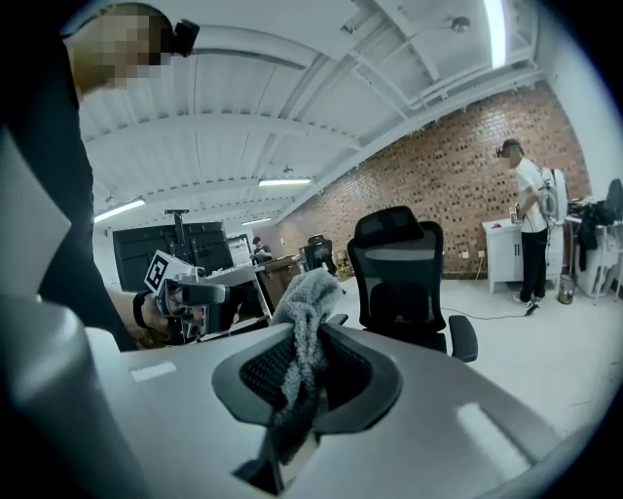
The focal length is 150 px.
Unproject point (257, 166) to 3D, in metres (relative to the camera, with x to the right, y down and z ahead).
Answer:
(-1.115, -1.727, 2.652)

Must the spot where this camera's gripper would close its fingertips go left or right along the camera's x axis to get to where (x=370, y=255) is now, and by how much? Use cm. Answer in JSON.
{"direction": "right", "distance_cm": 33.7}

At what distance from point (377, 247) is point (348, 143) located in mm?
2591

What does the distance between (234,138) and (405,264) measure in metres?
2.596

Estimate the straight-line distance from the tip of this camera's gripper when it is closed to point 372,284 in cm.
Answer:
78.7

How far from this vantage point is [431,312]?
1.880 feet

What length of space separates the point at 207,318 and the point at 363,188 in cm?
319.8

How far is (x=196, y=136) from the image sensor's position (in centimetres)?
136.7

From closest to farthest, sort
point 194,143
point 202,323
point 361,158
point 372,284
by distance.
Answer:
1. point 202,323
2. point 372,284
3. point 194,143
4. point 361,158

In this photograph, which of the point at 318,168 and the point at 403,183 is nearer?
the point at 403,183

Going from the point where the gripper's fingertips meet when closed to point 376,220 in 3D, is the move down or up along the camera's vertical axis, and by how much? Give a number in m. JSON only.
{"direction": "up", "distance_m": 0.211}

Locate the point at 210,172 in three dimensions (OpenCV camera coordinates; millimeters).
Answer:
(-1909, -1487, 2252)

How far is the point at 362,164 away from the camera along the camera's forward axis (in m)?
2.672

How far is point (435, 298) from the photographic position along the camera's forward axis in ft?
1.839

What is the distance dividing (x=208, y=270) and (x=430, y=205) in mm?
3155

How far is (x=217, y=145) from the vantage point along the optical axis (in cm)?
171.0

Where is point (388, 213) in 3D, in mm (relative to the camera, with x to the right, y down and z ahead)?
(385, -187, 680)

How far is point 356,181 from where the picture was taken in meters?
2.896

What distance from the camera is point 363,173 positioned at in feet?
8.918

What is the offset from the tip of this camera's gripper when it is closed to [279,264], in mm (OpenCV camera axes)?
(-185, 27, 748)

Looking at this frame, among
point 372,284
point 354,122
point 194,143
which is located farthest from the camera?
point 354,122

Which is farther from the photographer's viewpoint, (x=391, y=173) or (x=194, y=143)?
(x=391, y=173)

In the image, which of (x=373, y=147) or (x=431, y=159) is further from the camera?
(x=373, y=147)

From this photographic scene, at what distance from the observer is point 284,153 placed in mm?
2501

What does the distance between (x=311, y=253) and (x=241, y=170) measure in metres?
2.192

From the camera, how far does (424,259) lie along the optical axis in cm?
61.0

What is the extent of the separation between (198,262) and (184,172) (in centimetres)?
199.6
